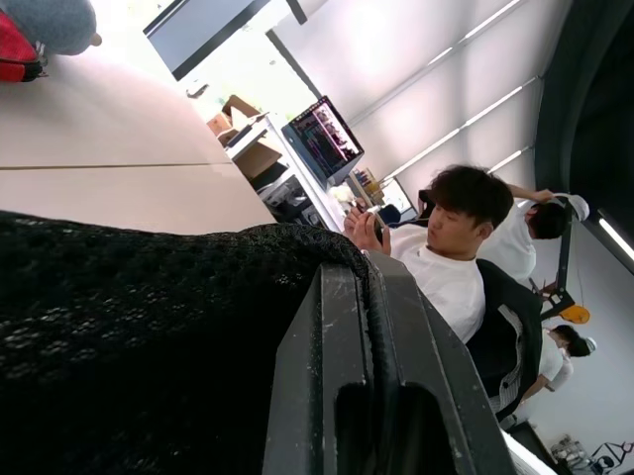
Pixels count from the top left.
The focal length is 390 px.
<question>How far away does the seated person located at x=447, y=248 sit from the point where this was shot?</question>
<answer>37.4 inches</answer>
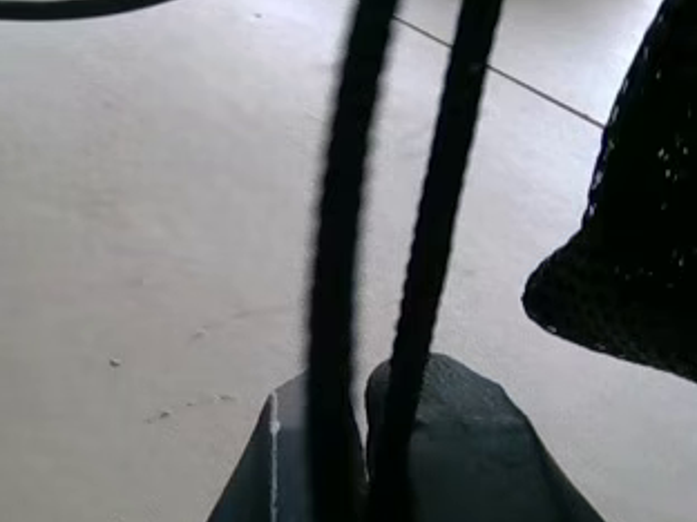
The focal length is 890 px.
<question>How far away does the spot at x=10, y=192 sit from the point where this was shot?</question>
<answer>9.7 inches</answer>
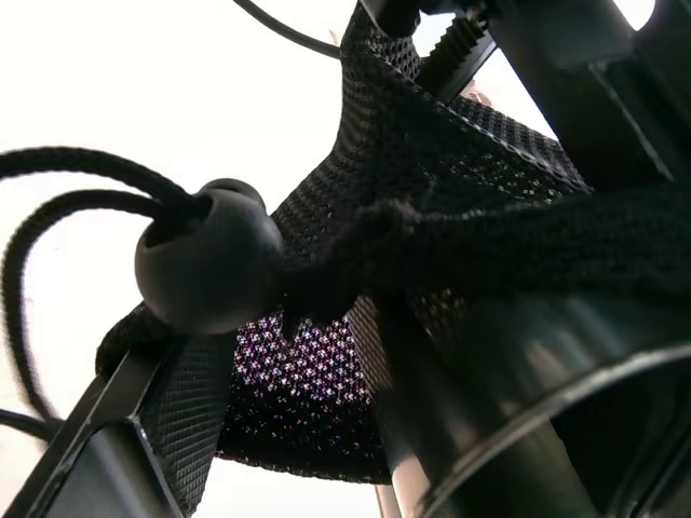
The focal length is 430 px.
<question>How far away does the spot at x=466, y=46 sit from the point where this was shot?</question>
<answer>4.2 inches</answer>
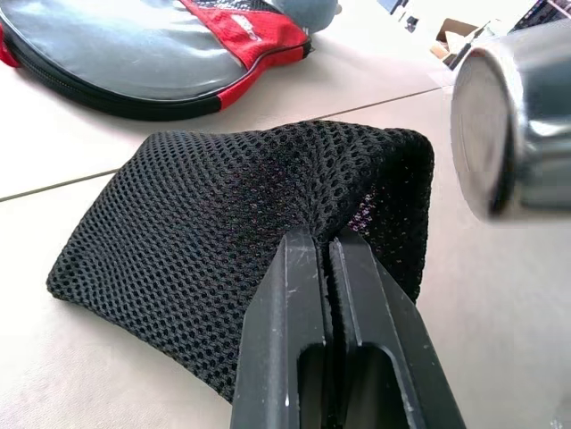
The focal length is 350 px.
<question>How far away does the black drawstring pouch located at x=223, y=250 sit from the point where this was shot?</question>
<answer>4.9 inches</answer>
